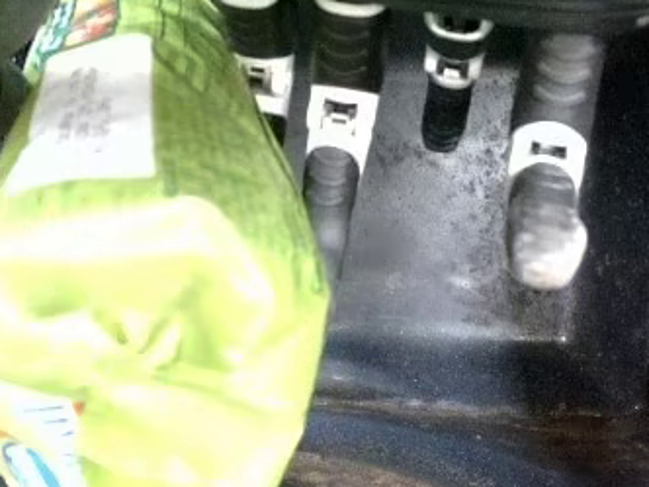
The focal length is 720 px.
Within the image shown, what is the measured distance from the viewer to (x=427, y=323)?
1.051ft

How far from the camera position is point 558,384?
0.972 feet

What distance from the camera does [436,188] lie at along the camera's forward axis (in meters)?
0.313

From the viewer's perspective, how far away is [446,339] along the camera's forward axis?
31.7 cm

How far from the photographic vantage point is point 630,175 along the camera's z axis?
0.958ft

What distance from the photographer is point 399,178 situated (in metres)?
0.315

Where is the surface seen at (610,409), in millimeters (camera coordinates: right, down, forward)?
(116, 71, 278)

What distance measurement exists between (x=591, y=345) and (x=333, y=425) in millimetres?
117

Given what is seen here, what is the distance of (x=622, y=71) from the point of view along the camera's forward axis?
29.2cm

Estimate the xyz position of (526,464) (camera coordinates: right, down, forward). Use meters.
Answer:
(0.069, 0.079, 0.240)

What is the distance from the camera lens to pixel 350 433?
0.273 m

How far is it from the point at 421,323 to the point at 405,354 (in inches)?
0.62

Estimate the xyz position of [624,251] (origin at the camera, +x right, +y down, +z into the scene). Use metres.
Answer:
(0.129, 0.005, 0.293)

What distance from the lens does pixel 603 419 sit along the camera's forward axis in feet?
0.897
